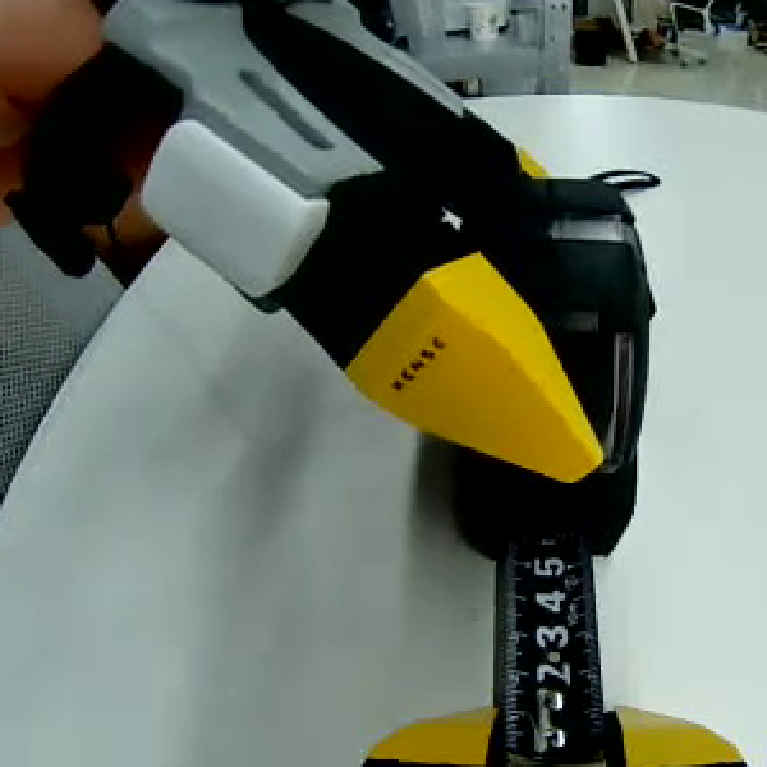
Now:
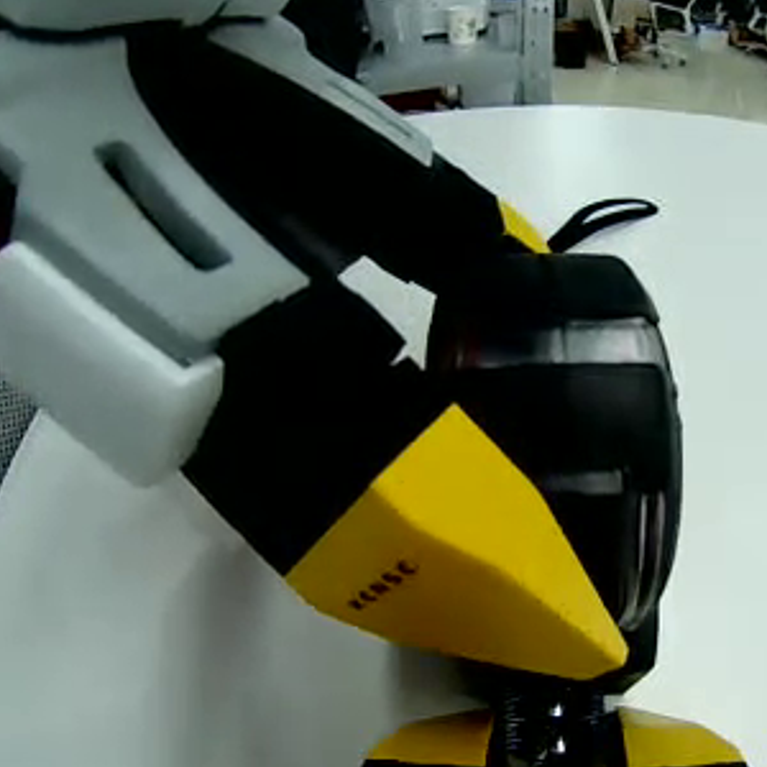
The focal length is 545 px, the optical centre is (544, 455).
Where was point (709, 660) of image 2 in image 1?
[701, 545]
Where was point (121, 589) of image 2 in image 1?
[162, 492]
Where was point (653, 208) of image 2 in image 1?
[656, 180]
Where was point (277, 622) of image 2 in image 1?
[310, 510]
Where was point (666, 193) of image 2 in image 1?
[670, 167]
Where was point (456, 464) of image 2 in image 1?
[479, 280]
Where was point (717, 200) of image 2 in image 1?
[720, 177]
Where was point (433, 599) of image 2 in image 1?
[456, 383]
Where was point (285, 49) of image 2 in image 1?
[345, 23]
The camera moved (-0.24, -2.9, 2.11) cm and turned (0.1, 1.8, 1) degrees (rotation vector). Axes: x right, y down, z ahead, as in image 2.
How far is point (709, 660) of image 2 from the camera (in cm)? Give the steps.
Same point in image 1: (701, 545)
Lens distortion: too large to triangulate
Estimated depth ≈ 13.4 cm
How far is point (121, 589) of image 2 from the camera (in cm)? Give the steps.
Same point in image 1: (162, 492)
Lens distortion: too large to triangulate
Estimated depth ≈ 13.9 cm
